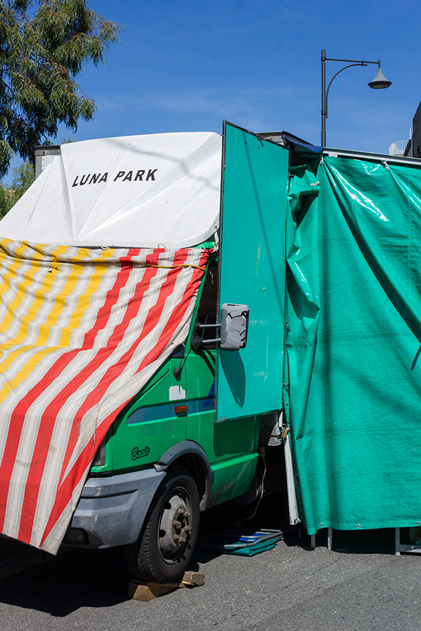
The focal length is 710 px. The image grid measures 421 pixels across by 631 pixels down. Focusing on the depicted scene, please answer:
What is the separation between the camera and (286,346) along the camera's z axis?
6094 mm

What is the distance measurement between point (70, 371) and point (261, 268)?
1789 millimetres

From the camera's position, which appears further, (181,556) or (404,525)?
(404,525)

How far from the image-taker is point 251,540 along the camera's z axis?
5.95 meters

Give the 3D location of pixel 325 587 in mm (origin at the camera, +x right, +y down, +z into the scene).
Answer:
(838, 1973, 5121)

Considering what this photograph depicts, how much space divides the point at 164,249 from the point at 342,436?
222cm

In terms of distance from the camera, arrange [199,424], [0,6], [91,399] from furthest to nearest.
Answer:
[0,6], [199,424], [91,399]

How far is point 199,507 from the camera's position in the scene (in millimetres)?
5203

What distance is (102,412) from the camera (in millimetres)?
4281

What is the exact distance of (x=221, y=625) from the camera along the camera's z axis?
4.42 metres

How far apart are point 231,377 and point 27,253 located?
1.94 metres

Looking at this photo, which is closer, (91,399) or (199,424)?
(91,399)

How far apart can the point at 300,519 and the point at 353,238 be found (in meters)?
2.45

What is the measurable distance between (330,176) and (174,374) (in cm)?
236

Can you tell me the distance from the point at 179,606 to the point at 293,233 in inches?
124

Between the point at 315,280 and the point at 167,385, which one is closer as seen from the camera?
the point at 167,385

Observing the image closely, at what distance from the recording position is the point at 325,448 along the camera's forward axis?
599cm

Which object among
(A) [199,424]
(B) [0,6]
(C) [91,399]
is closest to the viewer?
(C) [91,399]

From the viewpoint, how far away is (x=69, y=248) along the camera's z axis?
18.2 ft

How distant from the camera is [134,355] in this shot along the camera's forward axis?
15.7 feet

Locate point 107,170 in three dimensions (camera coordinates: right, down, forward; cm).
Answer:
(-88, -125, 606)

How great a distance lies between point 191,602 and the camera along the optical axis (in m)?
4.77

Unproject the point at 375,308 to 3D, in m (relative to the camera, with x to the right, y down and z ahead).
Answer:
(1.40, -0.06, 5.97)
